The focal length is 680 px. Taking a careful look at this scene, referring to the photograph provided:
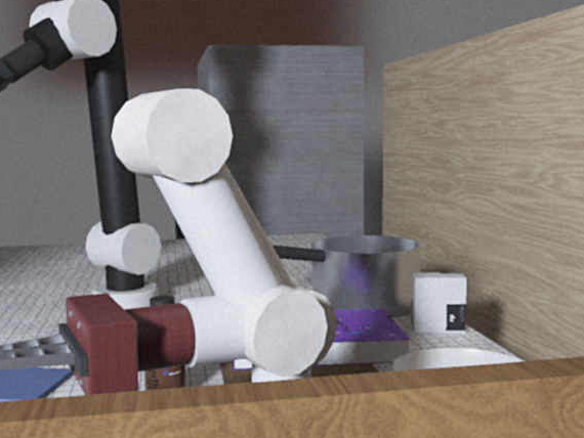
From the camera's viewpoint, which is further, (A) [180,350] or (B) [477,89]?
(B) [477,89]

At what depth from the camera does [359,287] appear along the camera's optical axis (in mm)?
1155

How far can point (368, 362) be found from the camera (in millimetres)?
943

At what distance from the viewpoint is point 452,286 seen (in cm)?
106.9

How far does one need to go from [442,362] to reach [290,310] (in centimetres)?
40.7

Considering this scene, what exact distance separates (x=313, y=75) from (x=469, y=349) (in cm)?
140.9

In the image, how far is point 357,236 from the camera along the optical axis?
1.339 m

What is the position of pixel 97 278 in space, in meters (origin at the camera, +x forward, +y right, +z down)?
(1.512, -0.435, 0.134)

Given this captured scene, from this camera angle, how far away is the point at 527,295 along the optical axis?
52.50 inches

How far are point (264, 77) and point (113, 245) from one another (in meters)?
1.045

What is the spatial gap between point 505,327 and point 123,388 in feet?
3.648

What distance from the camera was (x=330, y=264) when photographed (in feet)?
3.854

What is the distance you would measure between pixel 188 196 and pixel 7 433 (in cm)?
29.8

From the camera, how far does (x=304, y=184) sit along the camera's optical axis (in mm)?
2170

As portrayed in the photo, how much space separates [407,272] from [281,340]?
2.213 ft

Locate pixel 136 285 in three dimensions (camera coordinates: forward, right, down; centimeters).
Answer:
(124.8, -28.7, 12.2)

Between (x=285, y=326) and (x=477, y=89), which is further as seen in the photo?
(x=477, y=89)

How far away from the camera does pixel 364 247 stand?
1341 mm

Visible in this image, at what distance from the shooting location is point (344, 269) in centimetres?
115.9

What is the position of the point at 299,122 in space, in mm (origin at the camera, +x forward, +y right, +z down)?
(2142, 24, -305)
